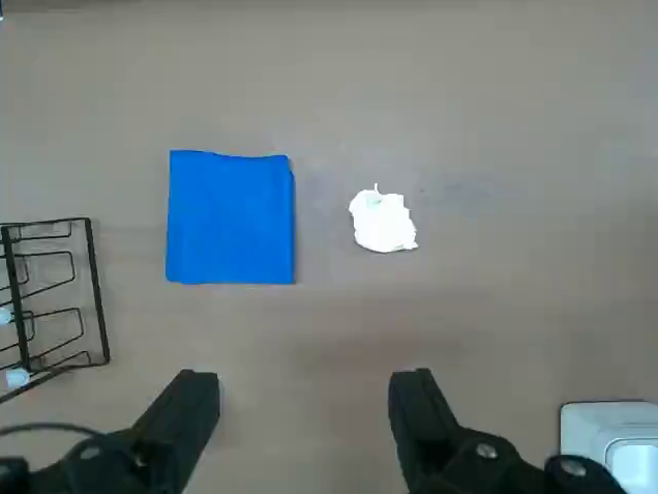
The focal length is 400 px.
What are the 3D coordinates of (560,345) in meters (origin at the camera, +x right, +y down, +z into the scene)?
(0.348, 0.148, 0.593)

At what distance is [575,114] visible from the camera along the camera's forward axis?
0.571 m

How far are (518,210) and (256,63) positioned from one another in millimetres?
438

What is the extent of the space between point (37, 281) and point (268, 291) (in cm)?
35.0

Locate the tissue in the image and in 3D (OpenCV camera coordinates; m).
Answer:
[383,221], at (0.079, -0.037, 0.580)

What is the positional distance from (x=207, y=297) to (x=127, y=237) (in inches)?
5.84

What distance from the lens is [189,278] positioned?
578 millimetres

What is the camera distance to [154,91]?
1.921ft

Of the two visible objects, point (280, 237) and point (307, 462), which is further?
point (307, 462)

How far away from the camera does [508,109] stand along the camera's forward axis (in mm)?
574

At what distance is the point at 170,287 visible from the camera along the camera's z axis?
0.602 m

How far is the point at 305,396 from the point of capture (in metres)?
0.608

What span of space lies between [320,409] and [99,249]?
1.349 feet

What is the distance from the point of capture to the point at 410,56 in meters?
0.572

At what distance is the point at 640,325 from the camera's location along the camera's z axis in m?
0.587

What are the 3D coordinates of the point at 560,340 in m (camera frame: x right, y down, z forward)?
(0.347, 0.140, 0.592)
